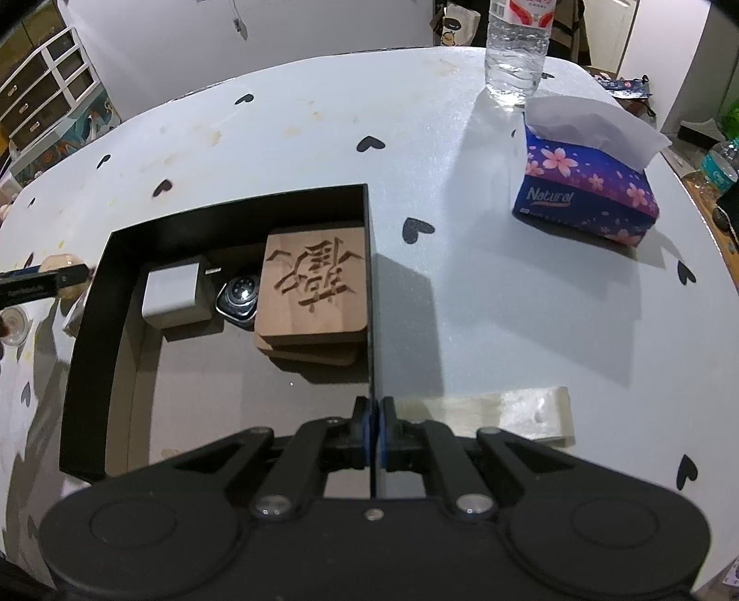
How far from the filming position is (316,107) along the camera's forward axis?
33.8 centimetres

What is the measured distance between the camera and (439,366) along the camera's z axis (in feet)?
0.688

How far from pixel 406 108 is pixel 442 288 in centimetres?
22.7

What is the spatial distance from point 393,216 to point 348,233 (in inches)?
2.78

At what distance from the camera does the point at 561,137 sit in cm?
20.4

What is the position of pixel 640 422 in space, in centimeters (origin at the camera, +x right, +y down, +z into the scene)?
(18.2, 7.0, 17.9)

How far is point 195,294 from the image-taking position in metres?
0.211

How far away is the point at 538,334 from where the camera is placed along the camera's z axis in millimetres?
212

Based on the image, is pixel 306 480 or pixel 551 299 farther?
pixel 551 299

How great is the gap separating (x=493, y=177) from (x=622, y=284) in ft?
0.468

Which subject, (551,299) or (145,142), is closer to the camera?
(551,299)

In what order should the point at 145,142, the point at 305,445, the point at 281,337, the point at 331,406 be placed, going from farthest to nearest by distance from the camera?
the point at 145,142, the point at 331,406, the point at 281,337, the point at 305,445

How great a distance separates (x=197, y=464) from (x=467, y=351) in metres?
0.175

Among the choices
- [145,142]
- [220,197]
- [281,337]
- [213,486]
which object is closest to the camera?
[213,486]

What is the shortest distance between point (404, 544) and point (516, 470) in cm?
3.1

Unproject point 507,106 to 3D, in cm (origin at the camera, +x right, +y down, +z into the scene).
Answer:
(15.0, -24.6, 31.9)

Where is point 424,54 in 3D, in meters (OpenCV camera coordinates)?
(0.069, -0.383, 0.383)

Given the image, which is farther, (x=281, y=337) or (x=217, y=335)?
(x=217, y=335)

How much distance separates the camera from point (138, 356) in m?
0.226

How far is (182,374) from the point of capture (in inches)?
8.60

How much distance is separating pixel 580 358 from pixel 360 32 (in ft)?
3.551

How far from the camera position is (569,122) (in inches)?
7.56

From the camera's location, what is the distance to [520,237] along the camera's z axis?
0.243 meters
